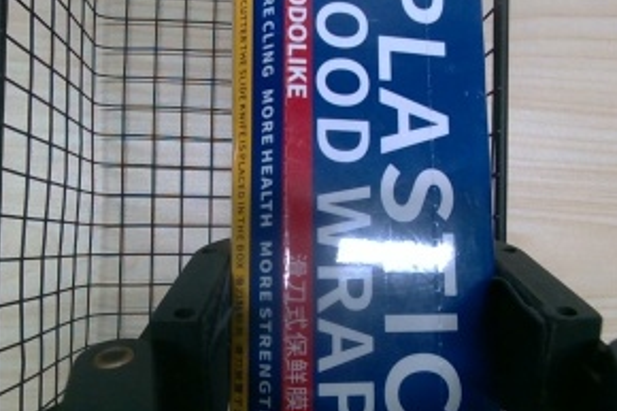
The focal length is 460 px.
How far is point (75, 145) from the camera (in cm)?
19.9
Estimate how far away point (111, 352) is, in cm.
6.6
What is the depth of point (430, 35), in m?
0.088
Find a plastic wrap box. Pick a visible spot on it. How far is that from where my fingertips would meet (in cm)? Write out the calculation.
Where the fingertips would meet: pixel (350, 273), depth ≈ 11.4 cm
Plastic wrap box: pixel (381, 243), depth ≈ 8.0 cm
Forward = object depth − fingertip depth = 8.0 − 11.4 = -3.4 cm
Right of the fingertips ≈ 0.3 cm
Down from the fingertips ≈ -0.7 cm
Straight-line distance = √(forward² + right² + down²) = √((-3.4)² + 0.3² + (-0.7)²) = 3.5 cm
